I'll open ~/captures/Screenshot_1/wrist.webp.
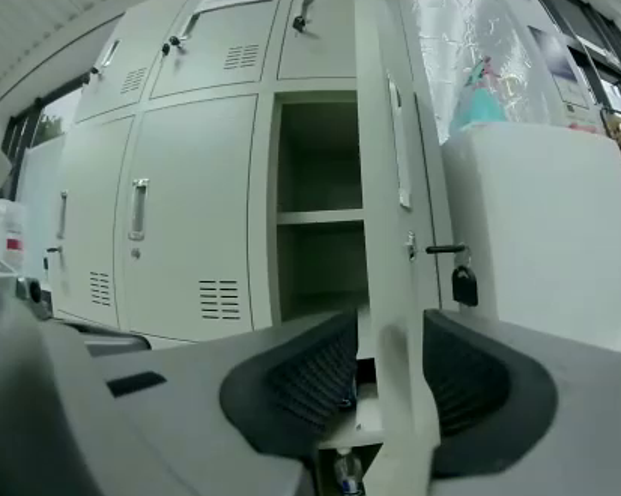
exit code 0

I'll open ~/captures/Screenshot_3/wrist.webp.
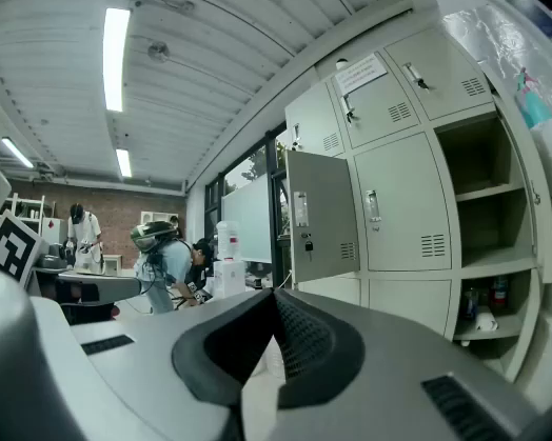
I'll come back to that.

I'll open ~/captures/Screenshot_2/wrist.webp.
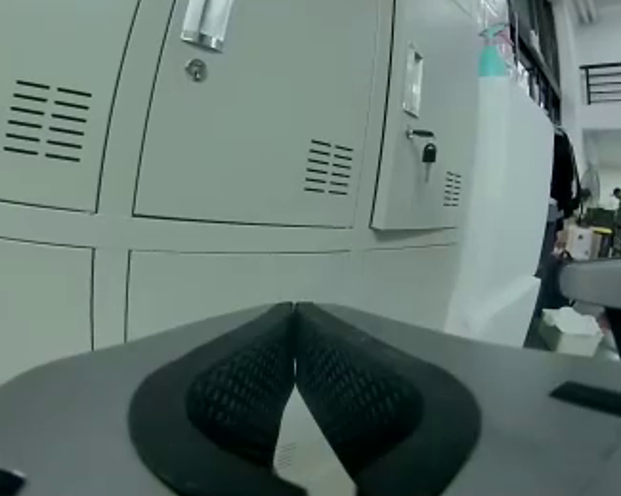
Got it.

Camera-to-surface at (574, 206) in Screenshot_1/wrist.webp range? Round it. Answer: That's 9 in.
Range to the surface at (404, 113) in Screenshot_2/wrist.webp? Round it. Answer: Somewhere near 15 in.
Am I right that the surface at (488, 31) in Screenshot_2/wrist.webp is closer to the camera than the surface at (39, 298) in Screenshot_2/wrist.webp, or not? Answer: Nope.
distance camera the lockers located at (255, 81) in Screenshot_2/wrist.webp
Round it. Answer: The lockers located at (255, 81) in Screenshot_2/wrist.webp sits about 10 in away.
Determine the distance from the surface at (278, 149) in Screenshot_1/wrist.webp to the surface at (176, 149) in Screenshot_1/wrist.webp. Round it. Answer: My estimate is 8 in.
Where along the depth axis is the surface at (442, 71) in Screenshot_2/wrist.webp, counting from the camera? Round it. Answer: It's 16 in away.
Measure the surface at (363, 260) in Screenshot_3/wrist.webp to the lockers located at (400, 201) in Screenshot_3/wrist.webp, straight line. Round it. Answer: I'd say 9 in.
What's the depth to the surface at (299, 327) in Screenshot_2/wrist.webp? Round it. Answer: Looks like 4 in.
